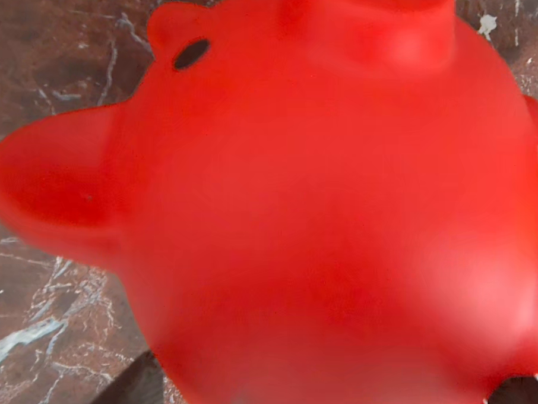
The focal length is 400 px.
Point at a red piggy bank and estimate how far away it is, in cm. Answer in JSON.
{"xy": [307, 200], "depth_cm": 6.3}
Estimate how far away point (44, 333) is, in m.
0.151
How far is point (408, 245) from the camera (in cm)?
6.4
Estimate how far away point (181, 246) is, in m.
0.068
